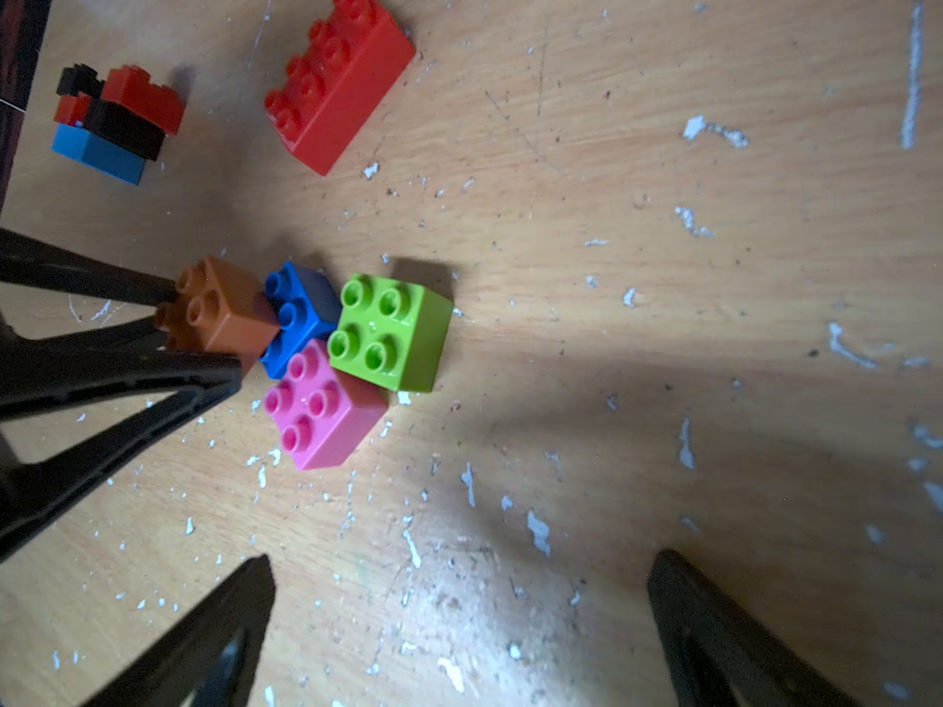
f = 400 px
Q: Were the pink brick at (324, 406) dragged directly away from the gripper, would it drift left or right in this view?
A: Left.
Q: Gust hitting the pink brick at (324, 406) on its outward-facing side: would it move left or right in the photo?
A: Right.
